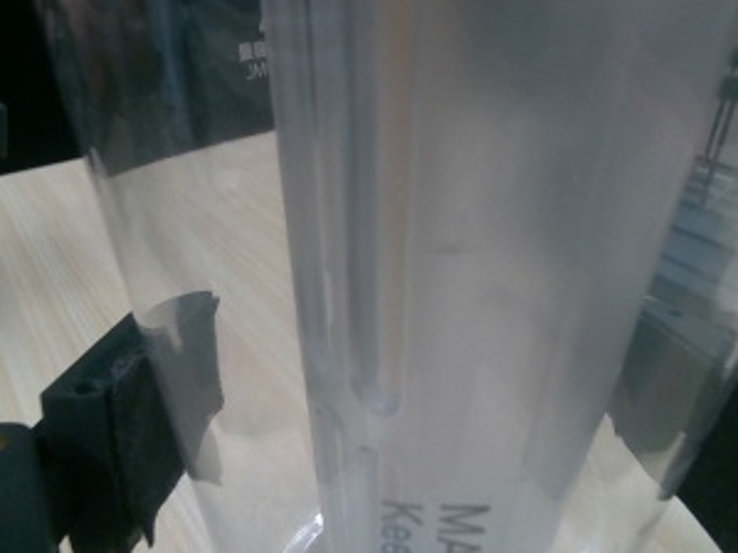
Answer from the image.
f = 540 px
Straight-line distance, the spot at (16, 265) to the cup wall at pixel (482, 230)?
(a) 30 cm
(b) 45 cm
(a)
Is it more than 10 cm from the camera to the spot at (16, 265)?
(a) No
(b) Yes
(b)
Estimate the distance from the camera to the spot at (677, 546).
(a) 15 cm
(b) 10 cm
(a)
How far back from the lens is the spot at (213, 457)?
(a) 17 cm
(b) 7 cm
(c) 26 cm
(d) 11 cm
(b)
